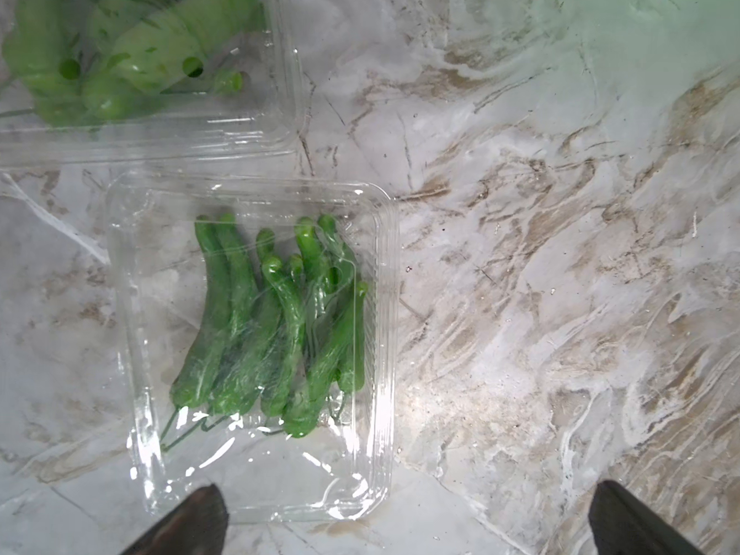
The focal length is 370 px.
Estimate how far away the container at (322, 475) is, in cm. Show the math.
Physical size ~ 22.8 cm
Opposite edges: (244, 521), (254, 177)
Size in the image = sqrt((254 - 244)**2 + (521 - 177)**2) = 344 px
Distance from the camera = focal length * physical size / size in the image = 370 * 22.8 / 344 = 24.5 cm
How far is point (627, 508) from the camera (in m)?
0.081
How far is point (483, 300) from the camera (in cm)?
25.7
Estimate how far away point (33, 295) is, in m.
0.225
